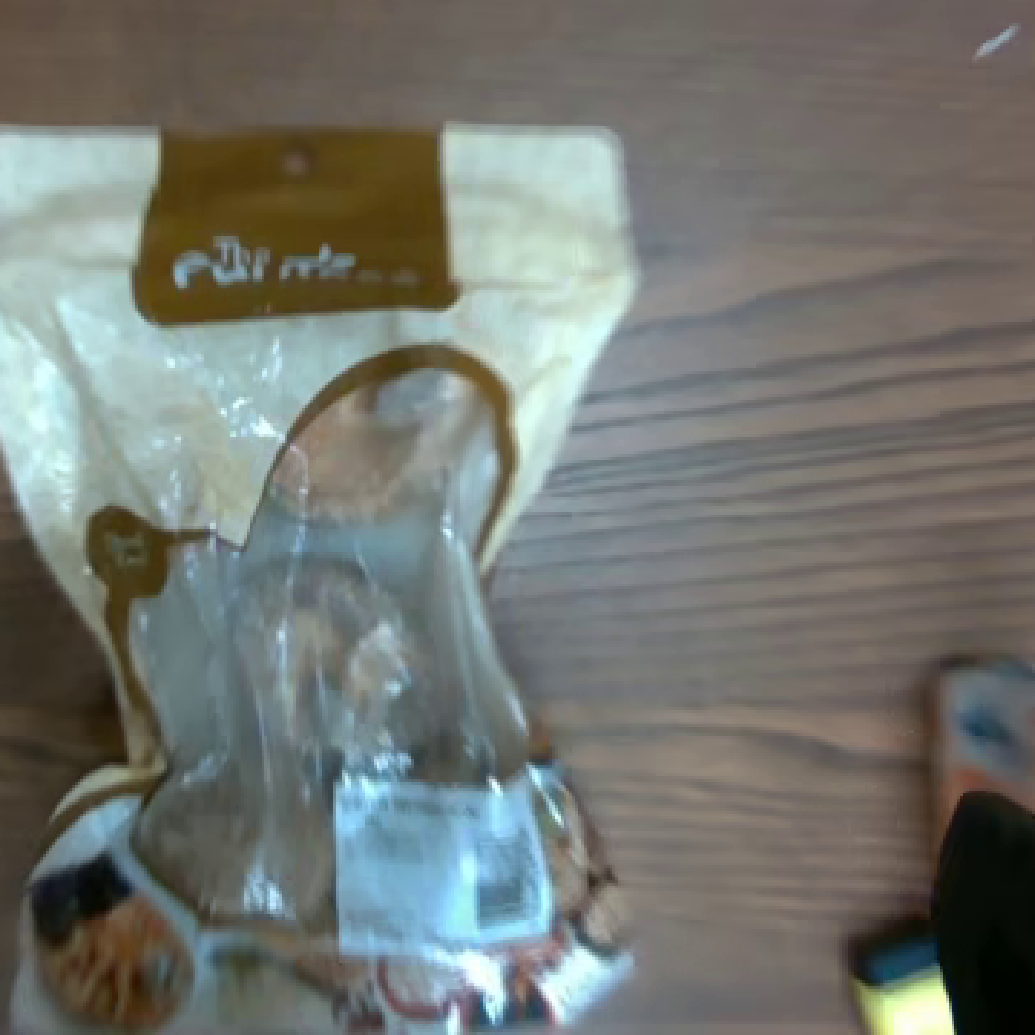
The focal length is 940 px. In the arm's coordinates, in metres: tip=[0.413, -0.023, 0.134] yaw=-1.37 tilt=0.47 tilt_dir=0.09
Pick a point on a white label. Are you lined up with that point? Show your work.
White label: at (441, 861)
Spot straight below the gripper: (355, 676)
Offset right in the image: about 0.019 m
Offset up in the image: about -0.041 m
Image right, in the arm's axes = (cos(yaw), sin(yaw)) = (cos(-1.37), sin(-1.37)) = (0.199, -0.980)
Image up, in the arm's axes = (-sin(yaw), cos(yaw)) = (0.980, 0.199)
Move = offset right * image right + offset up * image up = 0.019 * (0.199, -0.980) + (-0.041) * (0.980, 0.199) = (-0.036, -0.027) m
Target = tip + move = (0.413, -0.023) + (-0.036, -0.027) = (0.377, -0.050) m
Length of the move = sqrt((-0.036)^2 + (-0.027)^2) = 0.045 m
Lined up (within 0.02 m)? 0.045 >= 0.02, so no
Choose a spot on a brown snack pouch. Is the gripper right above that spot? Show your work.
Brown snack pouch: at (288, 314)
Spot straight below the gripper: (355, 676)
Offset right in the image: about -0.017 m
Offset up in the image: about 0.083 m
Image right, in the arm's axes = (cos(yaw), sin(yaw)) = (cos(-1.37), sin(-1.37)) = (0.199, -0.980)
Image up, in the arm's axes = (-sin(yaw), cos(yaw)) = (0.980, 0.199)
Move = offset right * image right + offset up * image up = -0.017 * (0.199, -0.980) + 0.083 * (0.980, 0.199) = (0.078, 0.033) m
Target = tip + move = (0.413, -0.023) + (0.078, 0.033) = (0.491, 0.010) m
Length of the move = sqrt(0.078^2 + 0.033^2) = 0.085 m
Lined up (within 0.02 m)? 0.085 >= 0.02, so no
